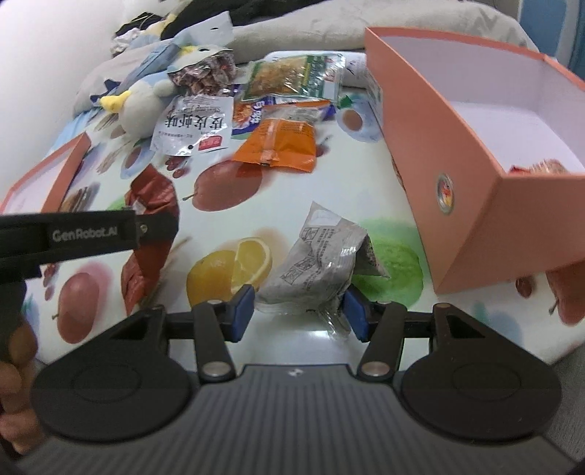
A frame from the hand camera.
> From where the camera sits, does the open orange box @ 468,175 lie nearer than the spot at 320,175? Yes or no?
yes
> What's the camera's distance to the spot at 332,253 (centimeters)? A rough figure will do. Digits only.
14
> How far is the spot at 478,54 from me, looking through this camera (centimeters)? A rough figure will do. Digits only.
27
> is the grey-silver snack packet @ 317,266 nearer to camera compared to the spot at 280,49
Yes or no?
yes
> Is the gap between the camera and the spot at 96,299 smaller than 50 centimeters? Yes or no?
yes
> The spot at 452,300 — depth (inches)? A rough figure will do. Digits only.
7
